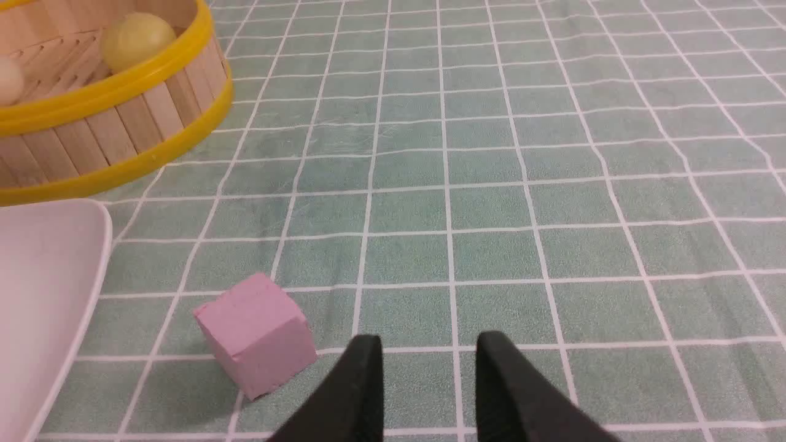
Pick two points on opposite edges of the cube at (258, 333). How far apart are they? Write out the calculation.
Actual size ≈ 4.8 cm
Edges: (230, 288), (287, 380)
Size in pixels = √((287 - 230)² + (380 - 288)²) = 108 px
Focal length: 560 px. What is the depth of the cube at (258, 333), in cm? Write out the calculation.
Distance from the camera = focal length · actual size / size in pixels = 560 · 4.8 / 108 = 24.9 cm
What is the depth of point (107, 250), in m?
0.293
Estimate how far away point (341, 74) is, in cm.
47.1
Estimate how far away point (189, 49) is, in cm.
38.2
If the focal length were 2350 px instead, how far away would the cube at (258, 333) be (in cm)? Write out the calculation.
Distance from the camera = focal length · actual size / size in pixels = 2350 · 4.8 / 108 = 104.4 cm
